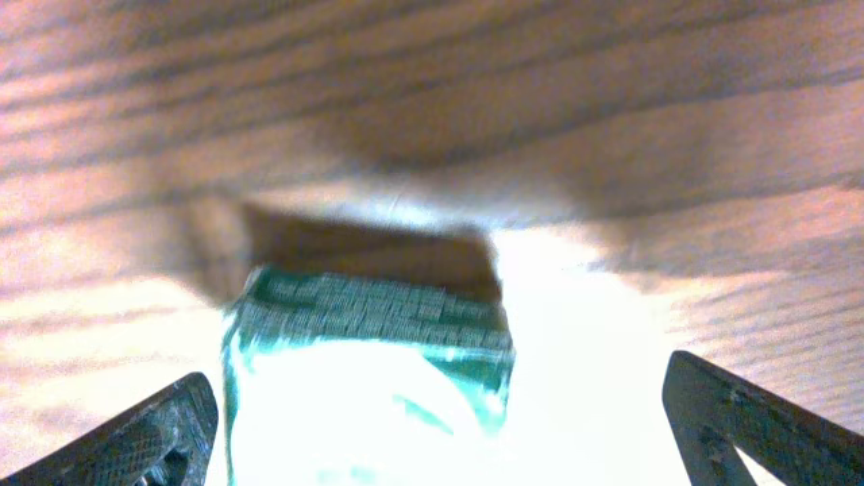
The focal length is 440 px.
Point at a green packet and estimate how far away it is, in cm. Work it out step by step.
Pixel: (367, 362)
Opposite edges: (226, 375), (509, 375)
Size in pixels = 509 - 226 = 283 px
Physical size: about 5.7 cm
Distance = focal length * physical size / size in pixels = 440 * 5.7 / 283 = 8.9 cm
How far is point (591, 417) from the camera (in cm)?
12.9
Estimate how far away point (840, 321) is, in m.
0.12
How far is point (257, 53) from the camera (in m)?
0.09
